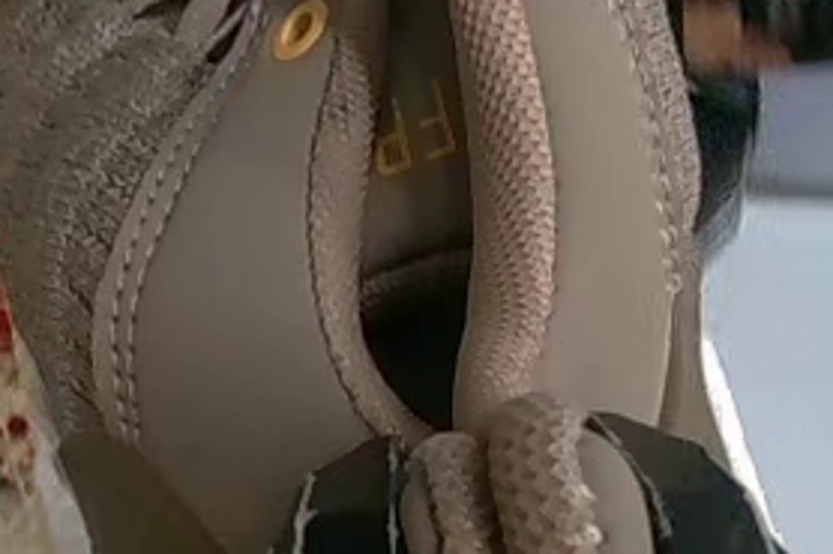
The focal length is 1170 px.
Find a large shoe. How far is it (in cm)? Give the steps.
Pixel: (340, 145)
Endpoints: (43, 393), (697, 284)
Apparent size = √((697 - 43)² + (393 - 284)²) = 663 px
True size ≈ 6.1 cm
Depth = focal length × true size / apparent size = 1170 × 6.1 / 663 = 10.8 cm
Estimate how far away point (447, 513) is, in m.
0.072
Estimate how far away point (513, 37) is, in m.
0.096
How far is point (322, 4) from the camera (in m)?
0.105
